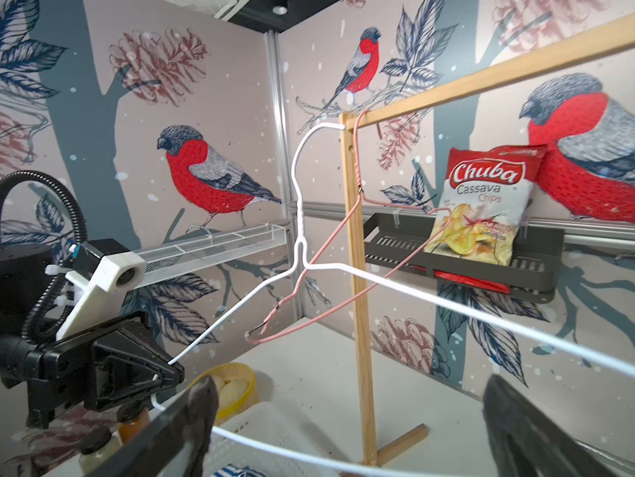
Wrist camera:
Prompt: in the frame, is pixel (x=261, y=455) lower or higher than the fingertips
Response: lower

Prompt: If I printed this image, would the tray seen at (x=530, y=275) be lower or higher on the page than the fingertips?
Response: higher

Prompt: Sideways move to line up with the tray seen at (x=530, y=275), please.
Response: right 281 millimetres

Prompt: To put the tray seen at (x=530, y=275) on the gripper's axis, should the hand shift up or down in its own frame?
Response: down

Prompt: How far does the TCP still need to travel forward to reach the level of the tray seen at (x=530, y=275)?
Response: 286 millimetres

